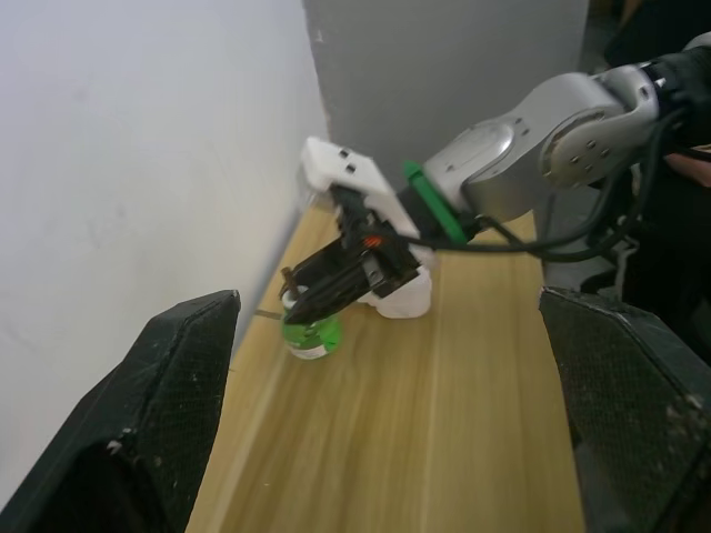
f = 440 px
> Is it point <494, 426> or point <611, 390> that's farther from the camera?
point <494, 426>
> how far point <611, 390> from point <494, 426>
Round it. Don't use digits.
twenty-nine centimetres
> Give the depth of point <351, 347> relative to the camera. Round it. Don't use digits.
forty-one centimetres
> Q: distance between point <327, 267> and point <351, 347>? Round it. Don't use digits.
thirteen centimetres
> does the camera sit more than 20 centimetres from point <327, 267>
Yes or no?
yes
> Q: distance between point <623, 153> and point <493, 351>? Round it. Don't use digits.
nineteen centimetres
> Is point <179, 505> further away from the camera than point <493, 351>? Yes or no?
no
